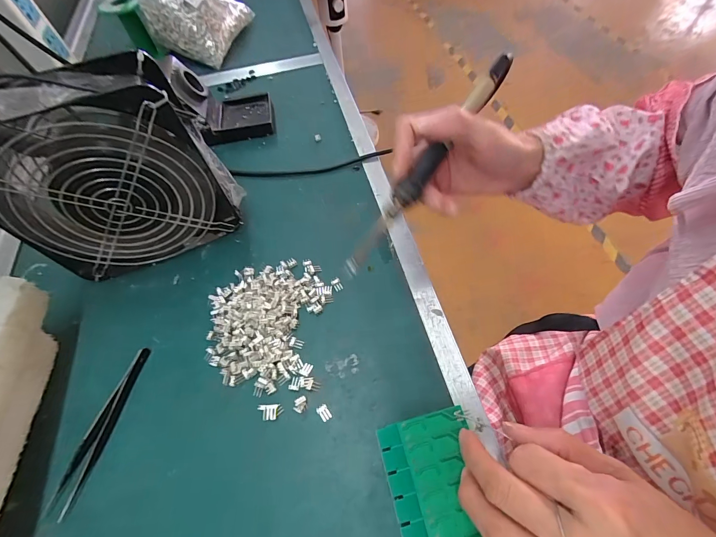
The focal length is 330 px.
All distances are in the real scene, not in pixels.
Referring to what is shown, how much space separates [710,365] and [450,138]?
0.693 ft

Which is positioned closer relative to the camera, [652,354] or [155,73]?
[652,354]

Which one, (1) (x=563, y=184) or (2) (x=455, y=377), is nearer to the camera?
(2) (x=455, y=377)

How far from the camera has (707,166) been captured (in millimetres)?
197

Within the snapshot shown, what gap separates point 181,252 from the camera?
13.27 inches

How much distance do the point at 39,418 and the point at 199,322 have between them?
0.129 metres

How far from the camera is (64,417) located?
260 mm

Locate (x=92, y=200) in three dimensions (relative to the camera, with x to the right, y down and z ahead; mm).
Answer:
(-198, -50, 262)

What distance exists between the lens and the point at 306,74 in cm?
49.1

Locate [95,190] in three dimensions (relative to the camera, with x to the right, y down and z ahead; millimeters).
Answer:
(-193, -56, 259)

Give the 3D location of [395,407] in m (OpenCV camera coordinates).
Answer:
(0.029, 0.105, 0.245)

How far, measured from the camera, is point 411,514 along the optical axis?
0.656 ft

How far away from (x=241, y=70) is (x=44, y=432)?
1.579ft

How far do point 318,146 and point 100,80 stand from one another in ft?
0.678

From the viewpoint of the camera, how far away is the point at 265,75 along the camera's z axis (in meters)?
0.496

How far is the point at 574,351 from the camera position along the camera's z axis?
13.27 inches

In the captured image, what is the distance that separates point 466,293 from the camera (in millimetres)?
1109

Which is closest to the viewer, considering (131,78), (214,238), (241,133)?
(131,78)

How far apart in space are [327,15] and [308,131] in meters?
0.973

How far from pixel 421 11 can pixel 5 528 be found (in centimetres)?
289.5

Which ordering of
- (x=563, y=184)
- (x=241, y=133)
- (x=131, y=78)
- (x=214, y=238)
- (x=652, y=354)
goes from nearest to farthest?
(x=652, y=354) < (x=131, y=78) < (x=563, y=184) < (x=214, y=238) < (x=241, y=133)

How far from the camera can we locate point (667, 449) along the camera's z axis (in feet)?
0.676

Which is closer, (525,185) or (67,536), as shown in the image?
(67,536)
